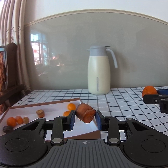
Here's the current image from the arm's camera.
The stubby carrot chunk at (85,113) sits 138 mm from the camera.
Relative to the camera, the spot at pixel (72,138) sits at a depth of 200 mm.
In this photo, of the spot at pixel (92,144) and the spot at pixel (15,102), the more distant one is the spot at pixel (15,102).
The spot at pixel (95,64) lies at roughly 511 mm from the camera.
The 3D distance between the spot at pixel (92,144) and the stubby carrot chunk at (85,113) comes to 84 mm.
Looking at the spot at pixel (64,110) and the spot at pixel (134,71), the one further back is the spot at pixel (134,71).
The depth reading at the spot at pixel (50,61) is 671 mm.
